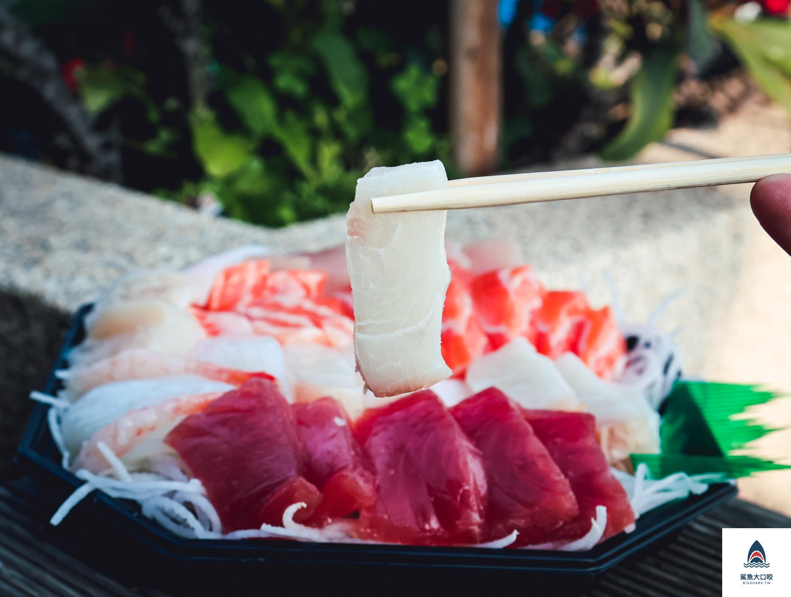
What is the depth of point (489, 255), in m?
0.333
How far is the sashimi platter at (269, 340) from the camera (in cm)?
21.9
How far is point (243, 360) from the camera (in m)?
0.253
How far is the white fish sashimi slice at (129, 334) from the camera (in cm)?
27.4
